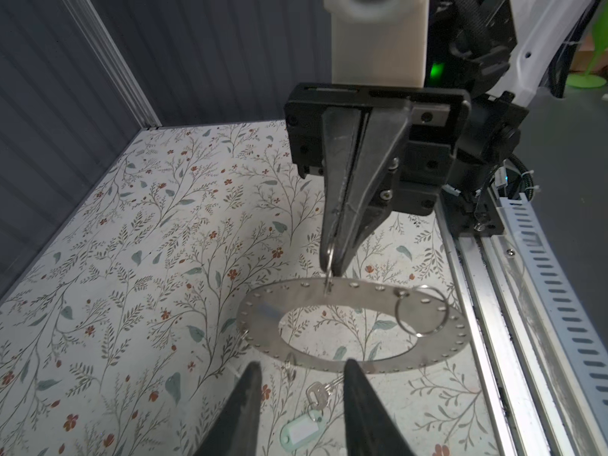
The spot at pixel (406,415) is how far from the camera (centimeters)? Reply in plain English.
Maybe 26.7 cm.
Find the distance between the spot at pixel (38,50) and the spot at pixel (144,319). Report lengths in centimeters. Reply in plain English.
That's roughly 55.7 cm.
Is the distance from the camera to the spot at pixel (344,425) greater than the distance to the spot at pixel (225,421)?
yes
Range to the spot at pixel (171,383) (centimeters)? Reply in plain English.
The spot at pixel (171,383) sits about 31.3 cm away.
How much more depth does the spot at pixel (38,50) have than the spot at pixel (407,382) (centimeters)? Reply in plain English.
Something like 21.6 cm.
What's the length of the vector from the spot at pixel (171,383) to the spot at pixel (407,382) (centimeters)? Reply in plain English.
That's roughly 27.9 cm.
